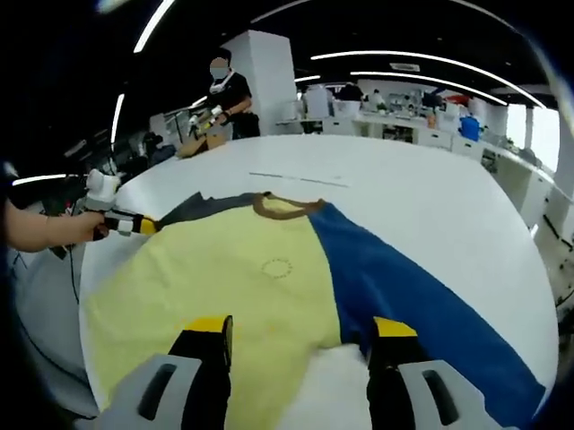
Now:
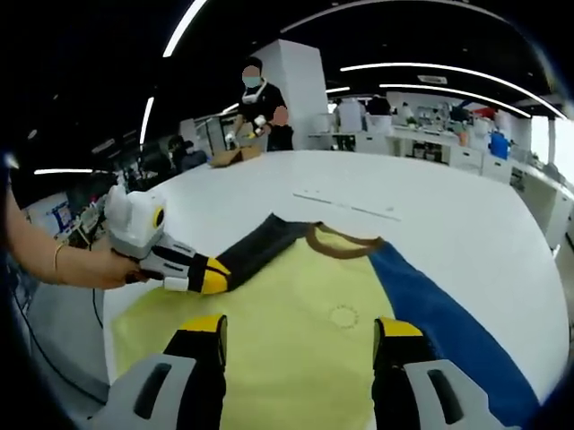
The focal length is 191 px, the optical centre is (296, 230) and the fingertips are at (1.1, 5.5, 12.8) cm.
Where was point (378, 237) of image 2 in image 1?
[319, 200]
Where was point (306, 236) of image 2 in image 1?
[253, 205]
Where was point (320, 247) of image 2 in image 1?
[264, 212]
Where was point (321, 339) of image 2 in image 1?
[254, 289]
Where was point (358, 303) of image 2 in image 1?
[293, 256]
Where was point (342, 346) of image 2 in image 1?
[274, 294]
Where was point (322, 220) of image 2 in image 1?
[270, 191]
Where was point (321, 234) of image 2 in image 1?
[267, 201]
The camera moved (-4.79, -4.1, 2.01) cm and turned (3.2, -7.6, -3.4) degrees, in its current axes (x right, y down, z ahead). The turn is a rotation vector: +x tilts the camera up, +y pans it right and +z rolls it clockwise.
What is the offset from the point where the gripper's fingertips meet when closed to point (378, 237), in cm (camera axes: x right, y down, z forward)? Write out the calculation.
Match in image 1: (319, 200)
Lens distortion: too large to triangulate
Estimated depth ≈ 29.0 cm
Right of the camera ≈ 13.3 cm
Down from the camera ≈ 1.2 cm
From the fingertips = (right, down, depth) − fingertips = (13.3, 1.2, 29.0) − (1.1, 5.5, 12.8) = (12.2, -4.3, 16.2) cm
Between the fingers? no
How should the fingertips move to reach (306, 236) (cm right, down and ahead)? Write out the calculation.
Match in image 1: (253, 205)
Lens distortion: small
Corrected for the turn = (253, 205) rotated by (-3.2, 7.6, 3.4) degrees = (280, 214)
Disparity in x = 280 − 306 = -26 px
Pixels from centre = 280 − 296 = -16 px
Depth = (focal length × move right − pixels from centre × move ahead) / disparity = (191 × (-4.79) − (-16) × 2.01) / (-26) = (-914.89 − (-32.16)) / (-26) = -882.73 / (-26) = 34.0 cm
Right of the camera = (x − centre x) × depth / focal length = (306 − 296) × 34.0 / 191 = 1.8 cm
Down from the camera = (y − centre y) × depth / focal length = (236 − 230) × 34.0 / 191 = 1.1 cm
From the fingertips = (right, down, depth) − fingertips = (1.8, 1.1, 34.0) − (1.1, 5.5, 12.8) = (0.7, -4.4, 21.2) cm
Between the fingers? no
